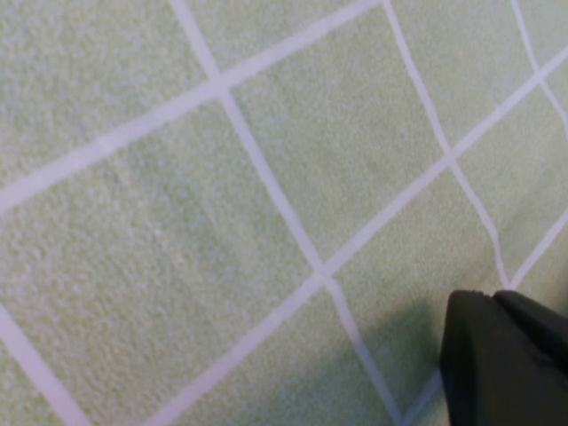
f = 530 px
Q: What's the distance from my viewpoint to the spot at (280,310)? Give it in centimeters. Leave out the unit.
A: 9.6
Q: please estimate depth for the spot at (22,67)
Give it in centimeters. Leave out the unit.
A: 7.5
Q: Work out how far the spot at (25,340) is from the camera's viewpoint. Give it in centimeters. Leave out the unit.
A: 7.3
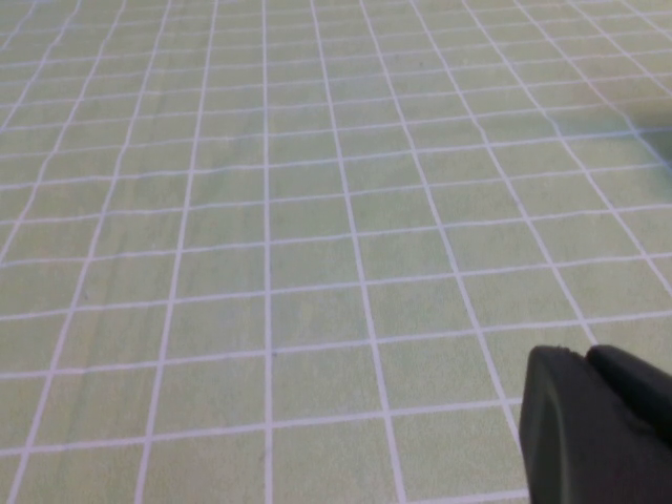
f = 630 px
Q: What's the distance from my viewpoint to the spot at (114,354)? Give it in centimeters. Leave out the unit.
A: 29.3
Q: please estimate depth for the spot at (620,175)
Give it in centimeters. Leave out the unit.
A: 38.3
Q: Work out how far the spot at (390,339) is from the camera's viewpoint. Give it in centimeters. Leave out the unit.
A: 29.3
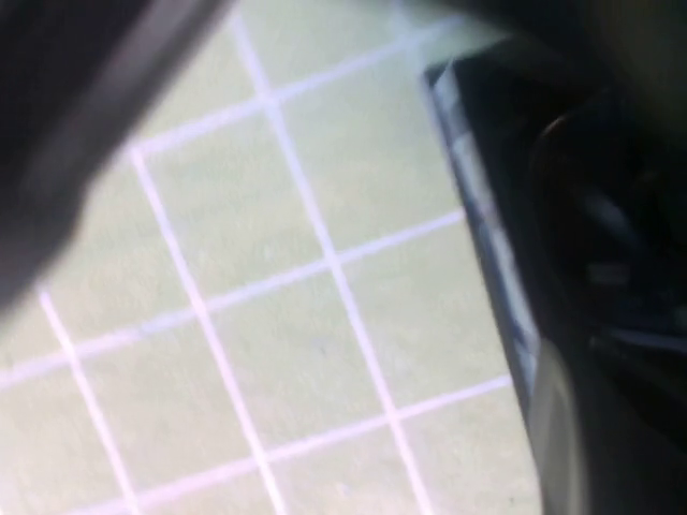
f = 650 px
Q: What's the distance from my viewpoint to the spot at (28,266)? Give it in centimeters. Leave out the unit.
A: 18.5
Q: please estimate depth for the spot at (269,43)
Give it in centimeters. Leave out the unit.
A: 17.4
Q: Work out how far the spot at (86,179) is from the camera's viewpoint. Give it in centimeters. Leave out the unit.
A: 18.1
